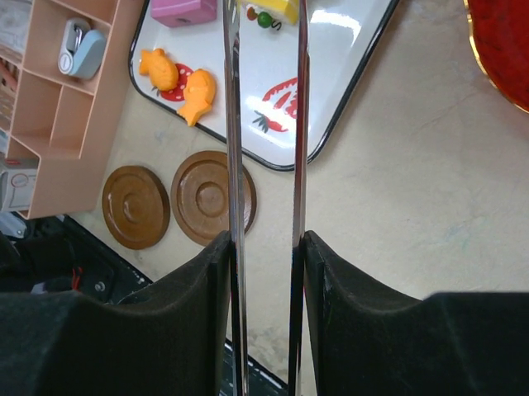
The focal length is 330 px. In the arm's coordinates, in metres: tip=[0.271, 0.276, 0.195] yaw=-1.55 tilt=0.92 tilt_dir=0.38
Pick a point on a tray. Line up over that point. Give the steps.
Tray: at (345, 28)
Going straight down, the gripper lands at: (349, 209)
Error right in the picture ≈ -0.002 m
Error up in the picture ≈ 0.166 m
Picture right, in the arm's axes = (cos(yaw), sin(yaw)) = (cos(-1.55), sin(-1.55)) = (0.021, -1.000)
Picture up, in the arm's axes = (-sin(yaw), cos(yaw)) = (1.000, 0.021)
Move = error right × picture right + error up × picture up = -0.002 × (0.021, -1.000) + 0.166 × (1.000, 0.021) = (0.166, 0.005) m
Target = tip + move = (0.271, 0.276) + (0.166, 0.005) = (0.437, 0.281) m
Length of the move = √(0.166² + 0.005²) = 0.166 m
Lined up already (within 0.02 m)? 0.166 ≥ 0.02, so no
